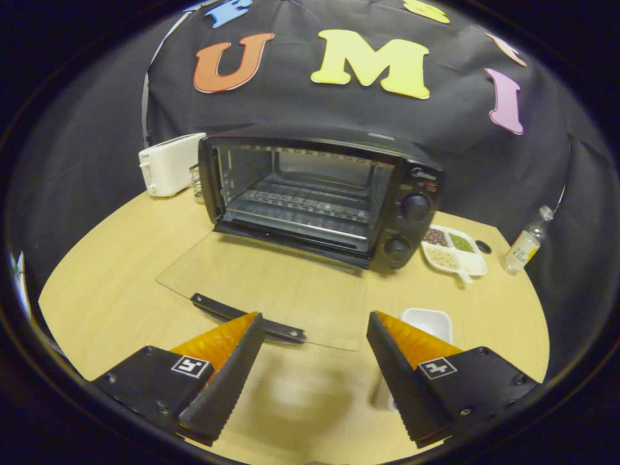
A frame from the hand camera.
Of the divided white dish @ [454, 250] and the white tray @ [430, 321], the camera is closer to the white tray.
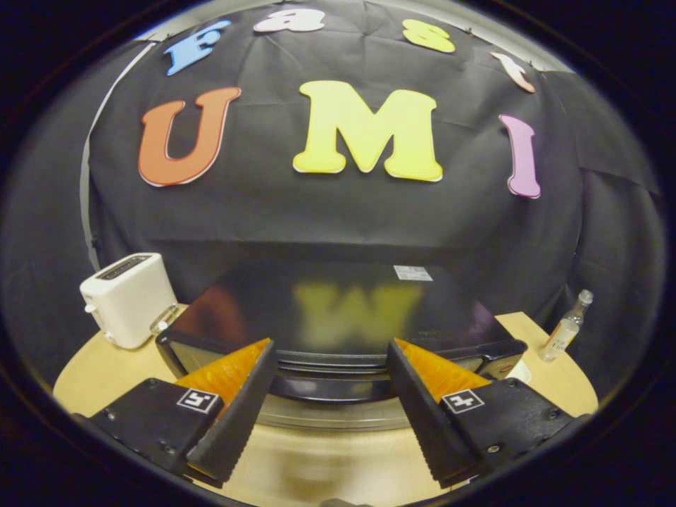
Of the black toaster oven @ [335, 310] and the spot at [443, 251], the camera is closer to the black toaster oven @ [335, 310].
